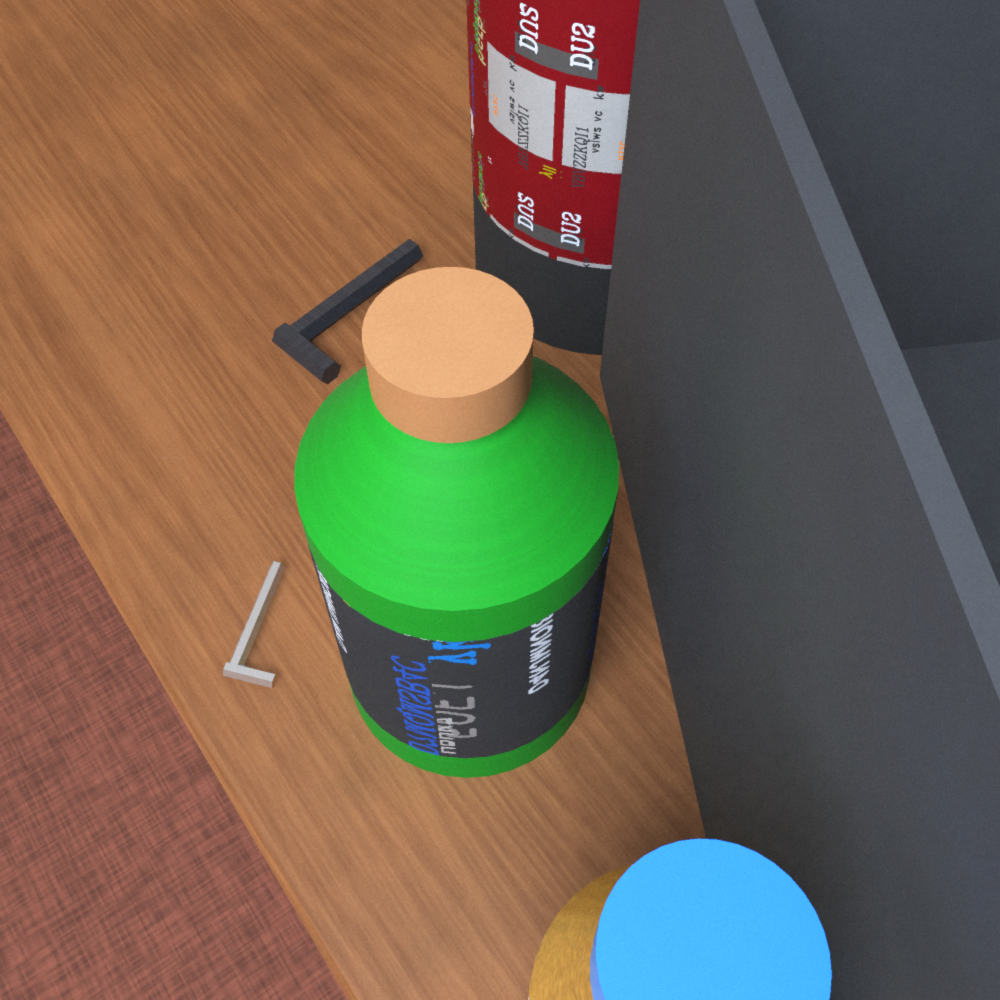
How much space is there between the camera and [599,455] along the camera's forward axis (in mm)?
227

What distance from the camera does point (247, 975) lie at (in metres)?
0.893

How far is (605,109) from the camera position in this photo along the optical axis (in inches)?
11.45

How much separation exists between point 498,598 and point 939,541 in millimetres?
96

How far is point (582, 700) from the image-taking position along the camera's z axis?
303 millimetres

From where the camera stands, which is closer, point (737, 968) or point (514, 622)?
point (737, 968)

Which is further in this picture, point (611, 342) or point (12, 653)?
point (12, 653)

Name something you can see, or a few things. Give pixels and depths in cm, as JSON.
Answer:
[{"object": "hex key", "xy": [251, 632], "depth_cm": 31.5}]

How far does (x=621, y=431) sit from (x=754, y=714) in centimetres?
13.0

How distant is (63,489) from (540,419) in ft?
0.636

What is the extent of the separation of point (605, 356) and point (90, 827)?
2.567 feet

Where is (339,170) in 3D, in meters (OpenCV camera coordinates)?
(-0.060, -0.122, 0.421)

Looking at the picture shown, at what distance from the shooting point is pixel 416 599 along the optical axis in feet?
0.706

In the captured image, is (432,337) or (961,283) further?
(961,283)

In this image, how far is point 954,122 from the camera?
0.953 ft

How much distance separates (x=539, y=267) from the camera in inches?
13.67

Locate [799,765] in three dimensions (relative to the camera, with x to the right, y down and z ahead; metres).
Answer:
(0.053, 0.047, 0.202)

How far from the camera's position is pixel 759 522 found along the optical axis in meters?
0.209
